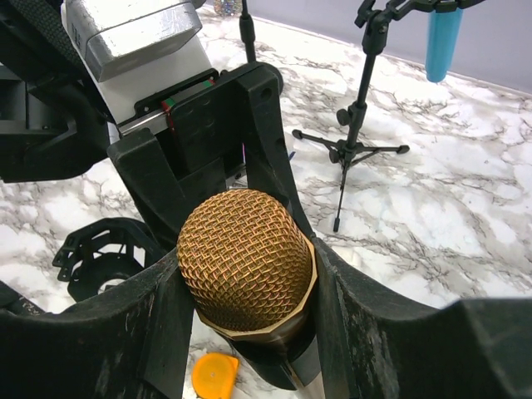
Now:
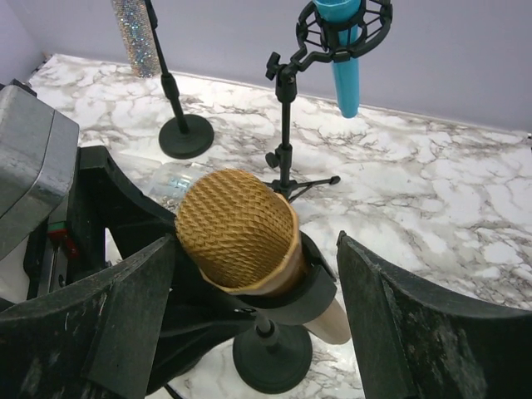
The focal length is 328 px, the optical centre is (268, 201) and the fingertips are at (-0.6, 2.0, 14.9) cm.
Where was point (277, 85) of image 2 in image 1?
[366, 33]
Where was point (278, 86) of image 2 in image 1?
[366, 35]
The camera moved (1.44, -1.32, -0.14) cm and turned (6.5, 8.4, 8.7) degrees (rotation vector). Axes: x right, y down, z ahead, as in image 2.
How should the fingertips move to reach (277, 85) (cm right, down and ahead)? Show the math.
Same point in image 1: (366, 33)
Lens distortion: small
Without the rotation = (366, 33) rotated by (-6.5, -8.4, -8.7) degrees = (291, 73)
Shift in x = 291 − 277 = 14 px
Pixels from centre = 291 − 268 = 23 px
Depth = (focal length × move right − pixels from centre × move ahead) ÷ shift = (328 × 1.44 − 23 × (-0.14)) ÷ 14 = (472.32 − (-3.22)) ÷ 14 = 475.54 ÷ 14 = 34.0 cm
Right of the camera = (x − centre x) × depth ÷ focal length = (277 − 268) × 34.0 ÷ 328 = 0.9 cm
Down from the camera = (y − centre y) × depth ÷ focal length = (85 − 201) × 34.0 ÷ 328 = -12.0 cm
Offset = (right, down, depth) − fingertips = (0.9, -12.0, 34.0) − (-0.6, 2.0, 14.9) = (1.5, -14.0, 19.1) cm
Would closing now pinch that exact spot? no
